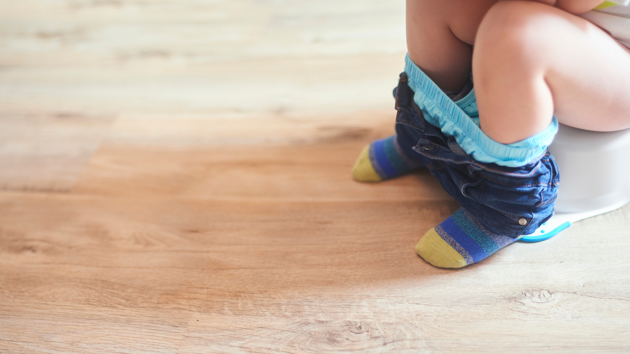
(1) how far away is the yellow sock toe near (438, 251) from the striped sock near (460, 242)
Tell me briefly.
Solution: They're about 1.1 in apart.
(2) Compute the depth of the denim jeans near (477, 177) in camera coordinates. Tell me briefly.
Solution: About 25.5 in.
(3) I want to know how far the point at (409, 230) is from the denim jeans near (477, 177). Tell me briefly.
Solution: It comes to 5.0 in.
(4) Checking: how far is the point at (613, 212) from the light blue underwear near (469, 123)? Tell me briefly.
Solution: Just about 9.8 in.
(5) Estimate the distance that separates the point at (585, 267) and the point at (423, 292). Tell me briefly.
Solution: Roughly 7.7 in.
